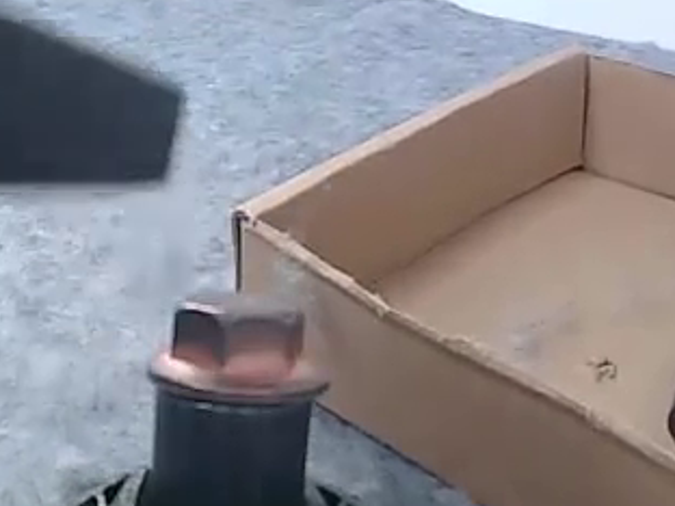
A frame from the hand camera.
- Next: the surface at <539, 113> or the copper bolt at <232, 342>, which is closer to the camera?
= copper bolt at <232, 342>
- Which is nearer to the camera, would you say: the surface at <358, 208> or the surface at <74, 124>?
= surface at <74, 124>
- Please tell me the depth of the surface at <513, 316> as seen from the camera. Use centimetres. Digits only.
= 25.3
